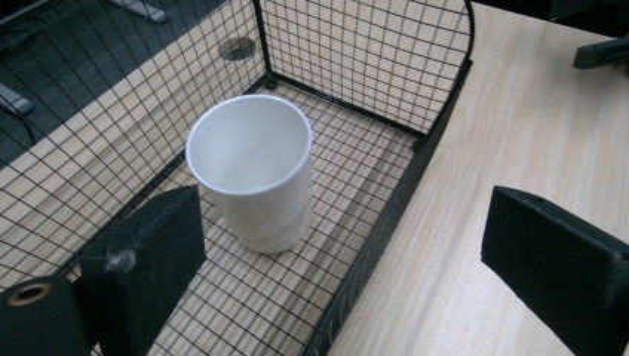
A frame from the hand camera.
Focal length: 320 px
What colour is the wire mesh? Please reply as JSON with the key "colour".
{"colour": "black"}
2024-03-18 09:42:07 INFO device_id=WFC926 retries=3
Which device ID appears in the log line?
The device ID in the log line is WFC926.
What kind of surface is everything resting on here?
A light wood-grain tabletop
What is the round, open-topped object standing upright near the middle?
A cup
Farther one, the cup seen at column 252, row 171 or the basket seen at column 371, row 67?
The basket
